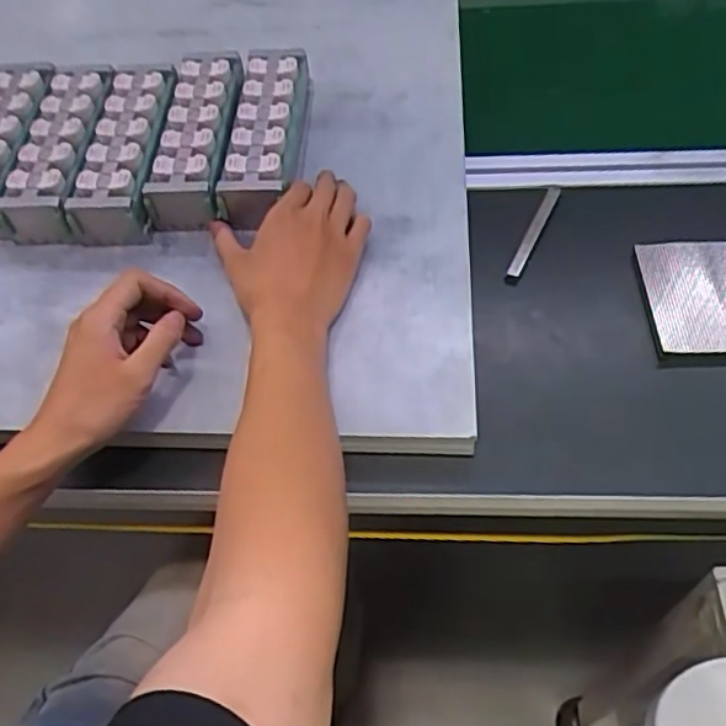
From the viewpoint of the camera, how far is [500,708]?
3.525 feet

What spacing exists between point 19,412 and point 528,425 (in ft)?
1.238

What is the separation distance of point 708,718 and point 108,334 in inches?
17.16

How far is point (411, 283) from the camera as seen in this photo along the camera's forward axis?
0.543 m

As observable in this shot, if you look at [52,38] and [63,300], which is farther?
[52,38]

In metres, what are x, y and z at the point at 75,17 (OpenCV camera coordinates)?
(-0.440, -0.529, 1.084)

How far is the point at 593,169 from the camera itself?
646 mm

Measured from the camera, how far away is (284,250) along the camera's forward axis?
522 mm

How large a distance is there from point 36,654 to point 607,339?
3.221 ft

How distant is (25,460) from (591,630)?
2.914 feet

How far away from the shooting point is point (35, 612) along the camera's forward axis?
43.13 inches

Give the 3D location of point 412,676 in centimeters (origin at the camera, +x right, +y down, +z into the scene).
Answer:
(7.8, 49.2, 111.2)

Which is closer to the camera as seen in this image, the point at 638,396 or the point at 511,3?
the point at 638,396

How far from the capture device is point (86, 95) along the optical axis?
64.7 centimetres

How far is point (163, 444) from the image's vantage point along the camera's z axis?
0.496m

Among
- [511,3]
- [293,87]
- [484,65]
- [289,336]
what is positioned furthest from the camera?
[484,65]

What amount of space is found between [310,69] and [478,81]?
45.4 centimetres

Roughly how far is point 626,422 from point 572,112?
29.72 inches

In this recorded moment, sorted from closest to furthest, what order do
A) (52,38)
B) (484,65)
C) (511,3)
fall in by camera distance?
(511,3)
(484,65)
(52,38)

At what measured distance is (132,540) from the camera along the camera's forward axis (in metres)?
1.116

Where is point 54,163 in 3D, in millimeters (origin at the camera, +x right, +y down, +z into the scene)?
(-259, -168, 595)

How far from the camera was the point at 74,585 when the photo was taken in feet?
3.647

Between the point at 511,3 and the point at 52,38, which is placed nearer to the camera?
the point at 511,3
